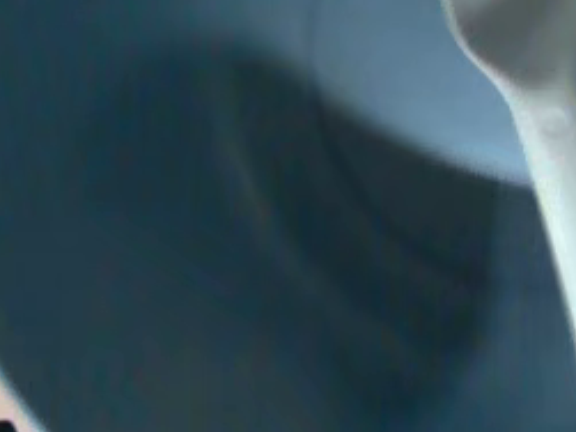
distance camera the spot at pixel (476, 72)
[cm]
14.1 cm

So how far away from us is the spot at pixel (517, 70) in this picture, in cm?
10.8 cm

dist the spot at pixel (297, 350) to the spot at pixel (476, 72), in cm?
6.5 cm

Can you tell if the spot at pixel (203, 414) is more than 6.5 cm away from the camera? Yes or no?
Yes

